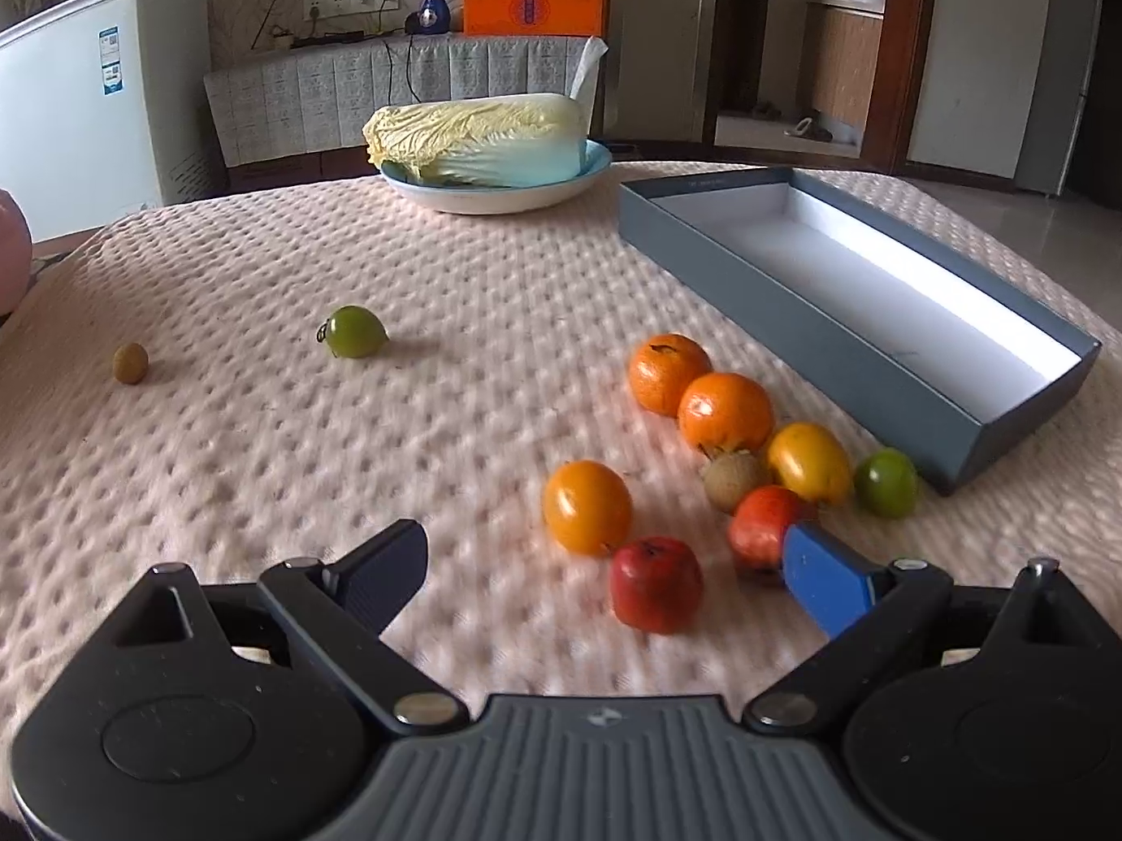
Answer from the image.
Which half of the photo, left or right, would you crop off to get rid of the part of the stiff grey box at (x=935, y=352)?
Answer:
right
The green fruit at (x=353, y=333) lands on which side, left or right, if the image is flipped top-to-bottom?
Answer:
left
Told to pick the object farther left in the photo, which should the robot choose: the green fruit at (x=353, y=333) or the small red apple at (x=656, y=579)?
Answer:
the green fruit
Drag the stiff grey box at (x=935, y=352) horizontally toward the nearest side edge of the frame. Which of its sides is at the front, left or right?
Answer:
right
